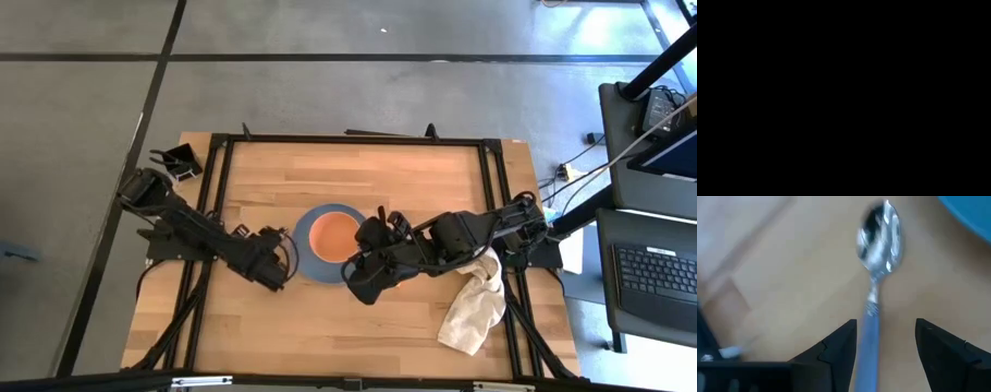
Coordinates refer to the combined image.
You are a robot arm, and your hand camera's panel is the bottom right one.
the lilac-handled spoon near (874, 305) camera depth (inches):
5.5
